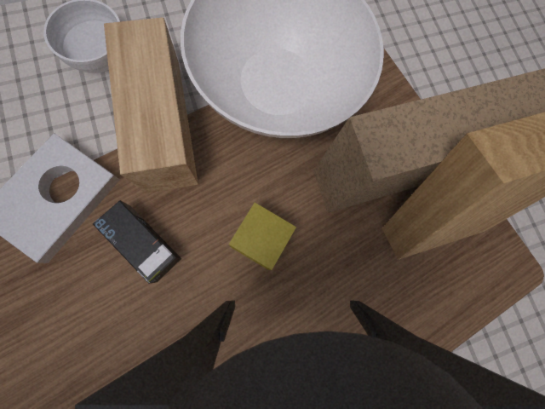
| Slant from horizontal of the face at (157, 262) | 0° |
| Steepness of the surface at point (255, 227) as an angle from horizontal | 0° |
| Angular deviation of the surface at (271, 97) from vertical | 90° |
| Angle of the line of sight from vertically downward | 13° |
